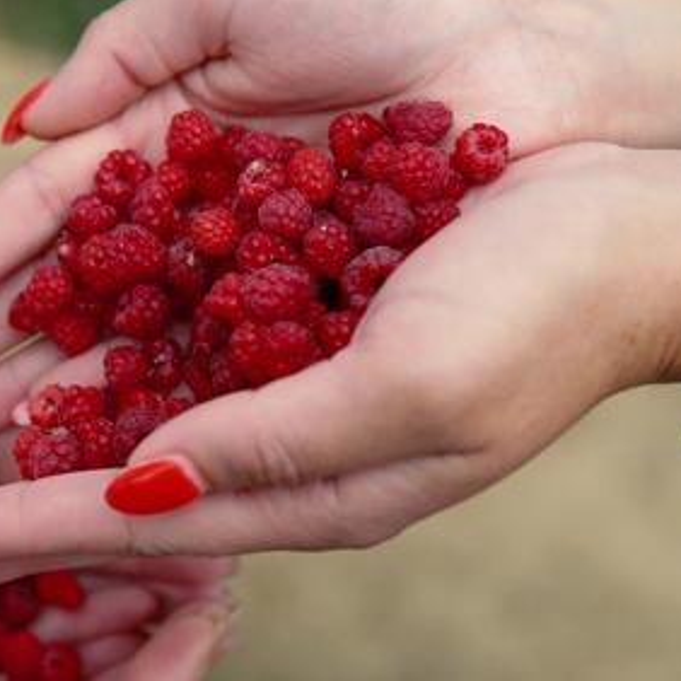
### I'd like to know the distance between pixel (x=638, y=56) and pixel (x=148, y=237).
Options: 9 inches | 4 inches | 18 inches
4 inches

### What's the camera depth reading for the pile of raspberry near (x=233, y=266)?
Options: 7 inches | 11 inches
11 inches

### Depth reading at the raspberry near (x=121, y=259)?
Options: 42 inches | 22 inches | 81 inches | 11 inches
11 inches

### How much distance separates the camera from pixel (x=638, y=56)?
Options: 3 inches | 7 inches | 4 inches | 12 inches
12 inches

### Roughly how far is pixel (x=305, y=525) from pixel (x=170, y=269) in the actual scene?
Options: 6 inches | 3 inches | 12 inches
3 inches

### Is pixel (x=305, y=525) nearer to the camera than pixel (x=170, y=269), or the other way round?
Options: pixel (x=305, y=525) | pixel (x=170, y=269)
pixel (x=305, y=525)

### What's the camera depth reading for pixel (x=148, y=237)?
Options: 17 inches | 11 inches
11 inches

